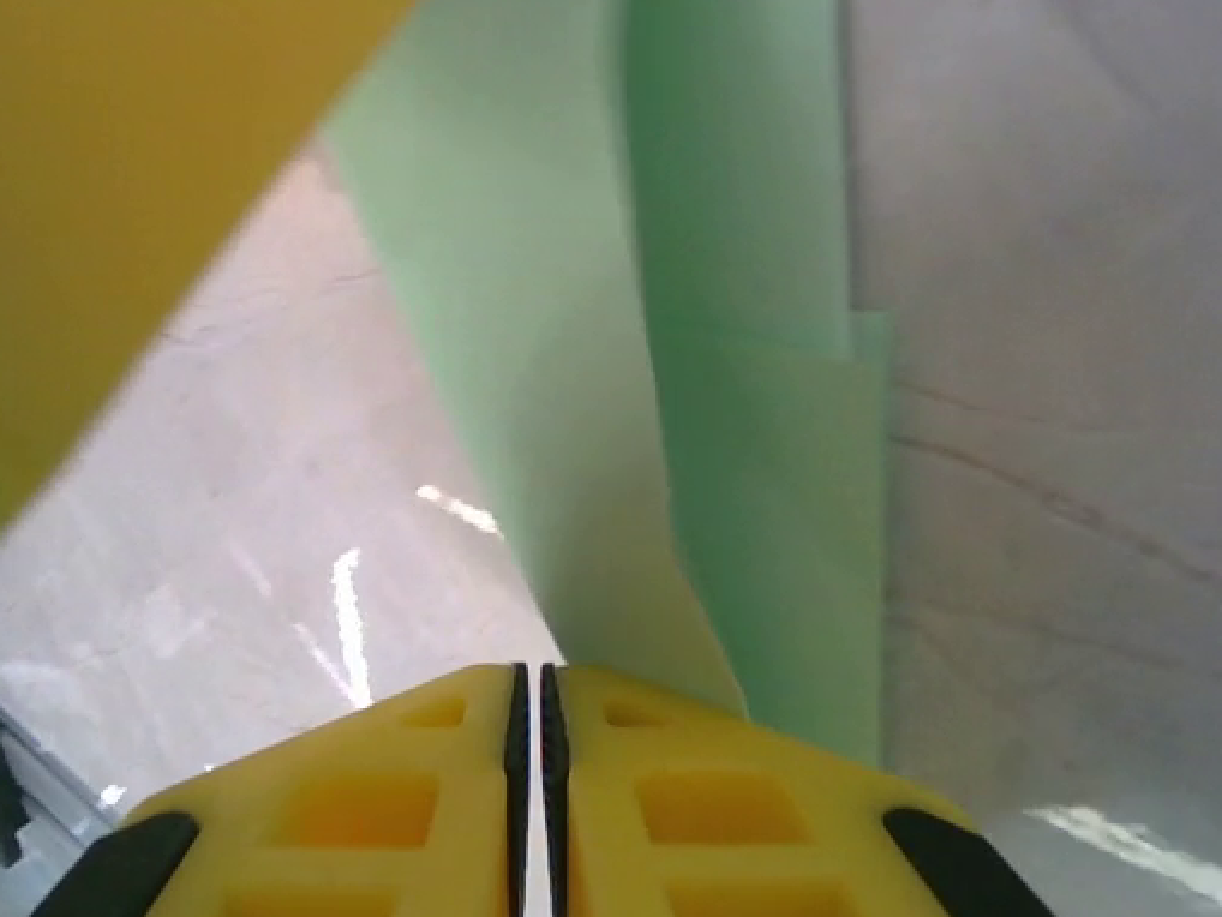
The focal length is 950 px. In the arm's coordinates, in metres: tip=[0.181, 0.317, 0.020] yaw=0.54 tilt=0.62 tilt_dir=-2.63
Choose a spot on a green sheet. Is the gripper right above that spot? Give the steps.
Green sheet: pixel (591, 154)
Where the gripper would land: (575, 667)
Gap right in the picture ≈ 0.000 m
Gap up in the picture ≈ 0.054 m
Picture right, in the arm's axes = (cos(yaw), sin(yaw)) = (cos(0.54), sin(0.54)) = (0.858, 0.514)
Picture up, in the arm's axes = (-sin(yaw), cos(yaw)) = (-0.514, 0.858)
Move = gap right · picture right + gap up · picture up = 0.000 · (0.858, 0.514) + 0.054 · (-0.514, 0.858) = (-0.028, 0.046) m
Goal = tip + move = (0.181, 0.317) + (-0.028, 0.046) = (0.153, 0.363) m
Distance to move = √((-0.028)² + 0.046²) = 0.054 m
Lined up (within 0.02 m)? 0.054 ≥ 0.02, so no
